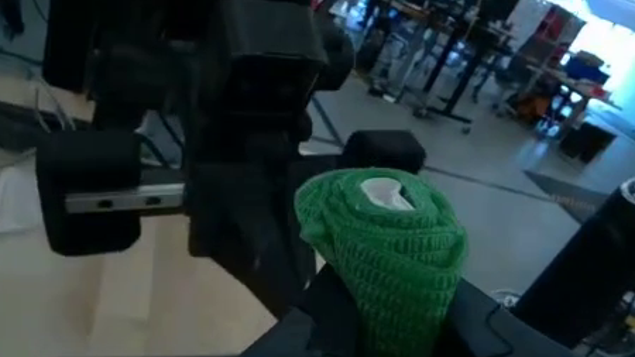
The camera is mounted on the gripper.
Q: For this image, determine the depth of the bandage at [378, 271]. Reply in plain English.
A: Estimated at 0.08m.
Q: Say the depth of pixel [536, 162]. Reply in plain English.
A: It's roughly 4.81m from the lens.
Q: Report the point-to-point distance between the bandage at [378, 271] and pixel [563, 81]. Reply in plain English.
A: roughly 6.03m
